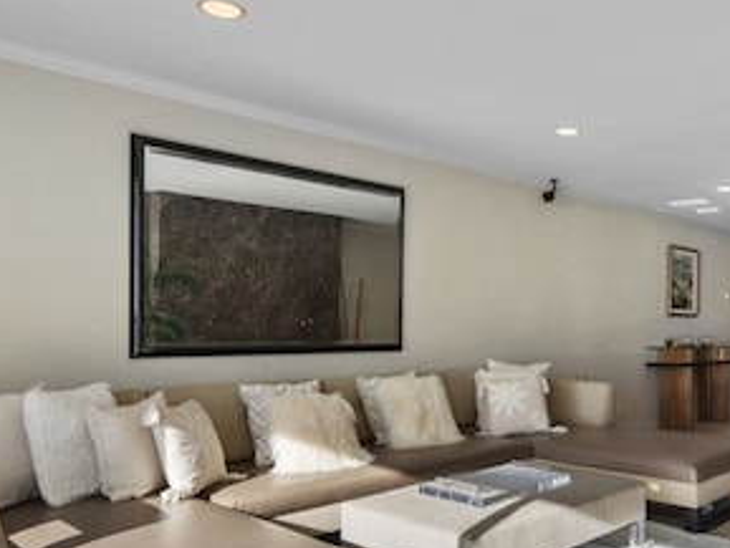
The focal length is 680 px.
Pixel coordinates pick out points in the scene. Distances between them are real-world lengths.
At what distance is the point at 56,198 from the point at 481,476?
243 cm

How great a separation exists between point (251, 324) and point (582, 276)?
135 inches

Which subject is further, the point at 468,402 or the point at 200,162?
the point at 468,402

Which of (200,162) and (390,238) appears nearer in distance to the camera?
(200,162)

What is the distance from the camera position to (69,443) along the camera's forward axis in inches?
122

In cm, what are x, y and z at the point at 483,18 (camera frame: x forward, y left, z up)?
(279, -50, 104)

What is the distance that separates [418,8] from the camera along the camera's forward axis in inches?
108

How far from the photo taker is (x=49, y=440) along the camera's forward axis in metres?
3.08

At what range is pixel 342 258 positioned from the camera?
14.9 ft

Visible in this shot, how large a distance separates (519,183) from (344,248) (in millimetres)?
1986

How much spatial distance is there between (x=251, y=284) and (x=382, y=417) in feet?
3.56

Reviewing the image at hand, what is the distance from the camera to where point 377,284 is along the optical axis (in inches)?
186

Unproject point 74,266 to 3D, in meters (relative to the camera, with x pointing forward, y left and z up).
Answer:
(3.68, 1.33, 0.03)

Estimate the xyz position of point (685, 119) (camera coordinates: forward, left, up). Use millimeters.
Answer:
(3955, -1994, 965)

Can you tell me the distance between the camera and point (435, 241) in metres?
5.11

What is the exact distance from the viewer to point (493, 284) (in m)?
5.50

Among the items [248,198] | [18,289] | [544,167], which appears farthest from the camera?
[544,167]

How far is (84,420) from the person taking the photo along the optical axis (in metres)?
3.16

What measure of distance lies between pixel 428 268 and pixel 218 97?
1.84 metres

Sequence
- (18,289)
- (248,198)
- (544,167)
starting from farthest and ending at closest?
(544,167), (248,198), (18,289)

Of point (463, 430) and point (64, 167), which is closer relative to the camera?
point (64, 167)

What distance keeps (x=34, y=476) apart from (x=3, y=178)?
1.35 m

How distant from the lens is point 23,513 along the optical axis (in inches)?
116
